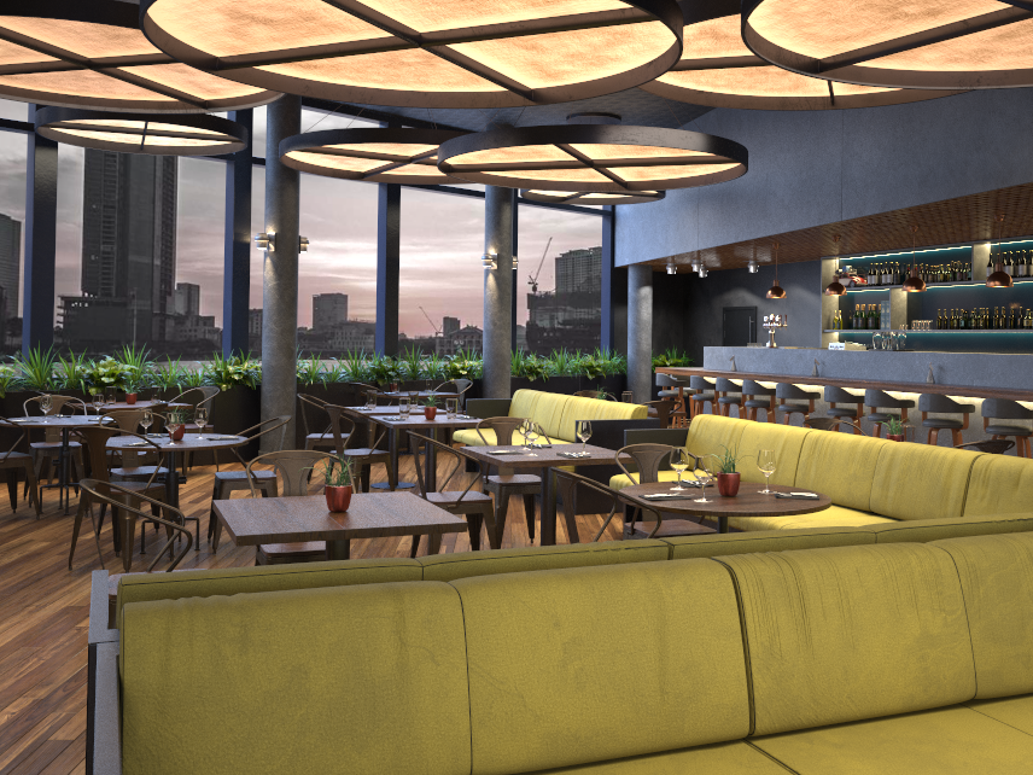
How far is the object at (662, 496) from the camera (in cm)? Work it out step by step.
Edges: (638, 497), (693, 494)
Real size ≈ 25.8 cm
Apparent size = √((693 - 638)² + (497 - 494)²) = 55 px
Focal length ≈ 1070 px
Depth = focal length · real size / apparent size = 1070 · 25.8 / 55 = 501.9 cm
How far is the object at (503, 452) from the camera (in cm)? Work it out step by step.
Edges: (487, 452), (523, 451)
Real size ≈ 23.2 cm
Apparent size = √((523 - 487)² + (452 - 451)²) = 36 px
Depth = focal length · real size / apparent size = 1070 · 23.2 / 36 = 689.6 cm
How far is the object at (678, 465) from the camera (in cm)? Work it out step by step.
Edges: (674, 447), (682, 487)
Real size ≈ 20.0 cm
Apparent size = √((682 - 674)² + (487 - 447)²) = 41 px
Depth = focal length · real size / apparent size = 1070 · 20.0 / 41 = 522.0 cm
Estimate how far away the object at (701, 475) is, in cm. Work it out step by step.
Edges: (700, 456), (705, 502)
Real size ≈ 21.5 cm
Apparent size = √((705 - 700)² + (502 - 456)²) = 46 px
Depth = focal length · real size / apparent size = 1070 · 21.5 / 46 = 500.1 cm
